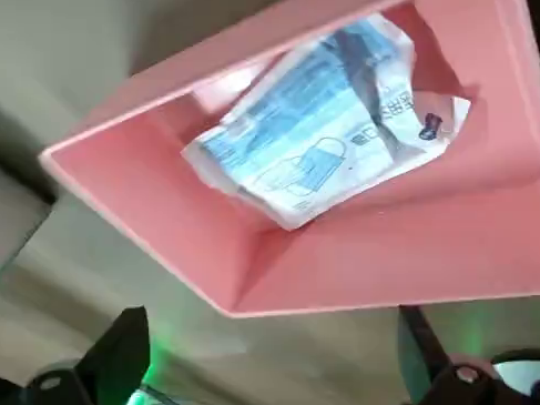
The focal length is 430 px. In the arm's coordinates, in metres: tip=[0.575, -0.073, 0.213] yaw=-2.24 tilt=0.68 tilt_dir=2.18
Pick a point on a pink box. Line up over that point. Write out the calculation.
Pink box: pixel (480, 223)
Spot straight below the gripper: (351, 52)
Gap right in the picture ≈ 0.120 m
Gap up in the picture ≈ -0.137 m
Picture right, in the arm's axes = (cos(yaw), sin(yaw)) = (cos(-2.24), sin(-2.24)) = (-0.620, -0.784)
Picture up, in the arm's axes = (-sin(yaw), cos(yaw)) = (0.784, -0.620)
Move = gap right × picture right + gap up × picture up = 0.120 × (-0.620, -0.784) + (-0.137) × (0.784, -0.620) = (-0.182, -0.009) m
New position = tip + move = (0.575, -0.073) + (-0.182, -0.009) = (0.393, -0.082) m
Length of the move = √((-0.182)² + (-0.009)²) = 0.182 m
Already lined up (within 0.02 m)? 0.182 ≥ 0.02, so no
